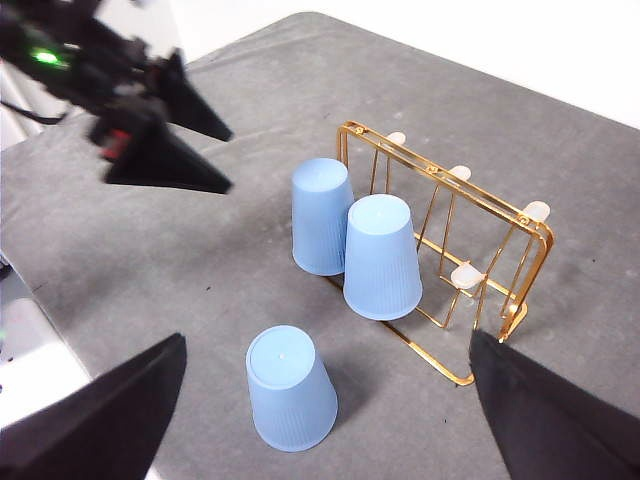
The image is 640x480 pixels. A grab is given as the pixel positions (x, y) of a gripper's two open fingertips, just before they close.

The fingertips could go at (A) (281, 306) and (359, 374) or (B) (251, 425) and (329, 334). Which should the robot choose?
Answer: B

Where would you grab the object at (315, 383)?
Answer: [[237, 390], [332, 356]]

